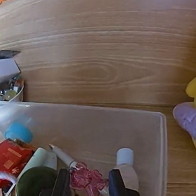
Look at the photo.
If you measured from the camera, would the point at column 71, row 54 or the dark green bottle at pixel column 34, row 182 be closer?
the dark green bottle at pixel column 34, row 182
How far is the dark green bottle at pixel column 34, row 182 to the pink charm at pixel column 87, row 179? Use mm.
37 mm
In terms of distance to the camera, which is greater: the point at column 43, row 14 or the pink charm at pixel column 87, row 179?
the point at column 43, row 14
Compare the depth of the point at column 116, row 138 and the point at column 5, row 75. Which is farther?
the point at column 5, row 75
Range to the point at column 174, row 187? Use mm.
180 mm
94 mm — is the point at column 59, row 111 closer than that to the camera? True or false?
false
Camera distance of the point at column 142, row 19? Use mm.
249 mm
how far between the point at column 116, row 138 and the point at column 5, row 75
Use mm.
212 mm
